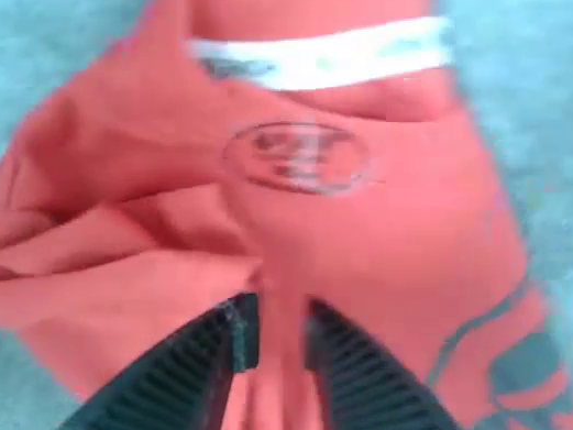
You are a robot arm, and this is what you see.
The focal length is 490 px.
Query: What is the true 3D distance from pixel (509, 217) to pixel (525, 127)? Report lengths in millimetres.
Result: About 25 mm
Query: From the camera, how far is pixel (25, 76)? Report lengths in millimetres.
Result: About 127 mm
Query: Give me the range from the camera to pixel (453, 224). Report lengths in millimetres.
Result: About 133 mm
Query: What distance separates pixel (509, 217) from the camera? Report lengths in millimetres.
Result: About 138 mm
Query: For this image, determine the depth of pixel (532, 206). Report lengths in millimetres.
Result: About 141 mm
